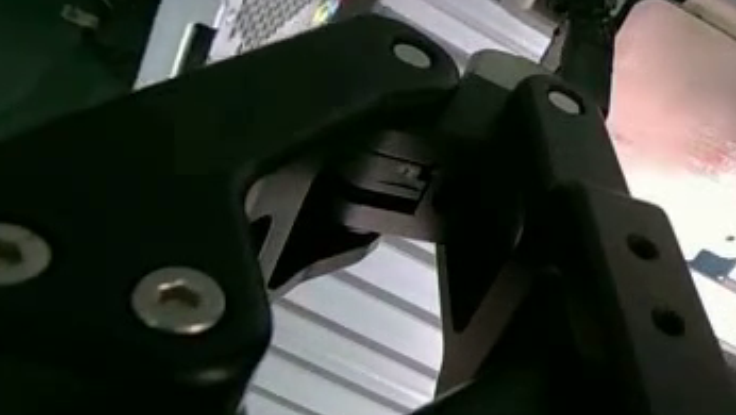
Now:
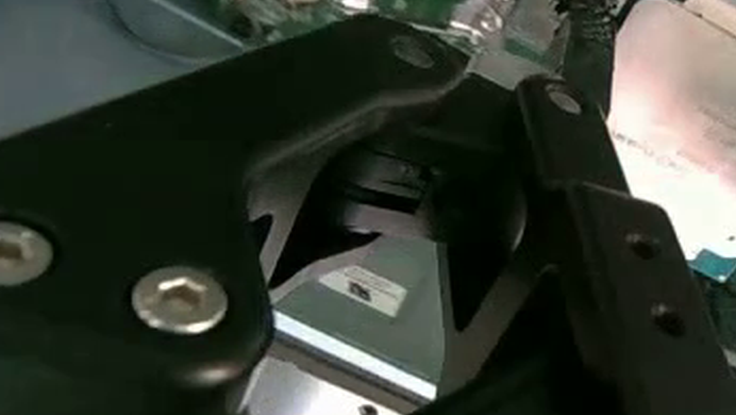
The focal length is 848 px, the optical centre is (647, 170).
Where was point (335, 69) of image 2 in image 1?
on the gripper
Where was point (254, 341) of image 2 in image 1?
on the gripper
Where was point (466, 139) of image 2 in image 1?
on the gripper
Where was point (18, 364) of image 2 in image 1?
on the gripper
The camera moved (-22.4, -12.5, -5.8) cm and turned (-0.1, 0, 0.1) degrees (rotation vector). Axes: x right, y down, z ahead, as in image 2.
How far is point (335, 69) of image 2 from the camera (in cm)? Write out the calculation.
Match in image 1: it moves with the camera, so can't triangulate
Depth ≈ 9.6 cm
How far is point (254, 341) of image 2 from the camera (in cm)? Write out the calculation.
Match in image 1: it moves with the camera, so can't triangulate
Depth ≈ 6.4 cm
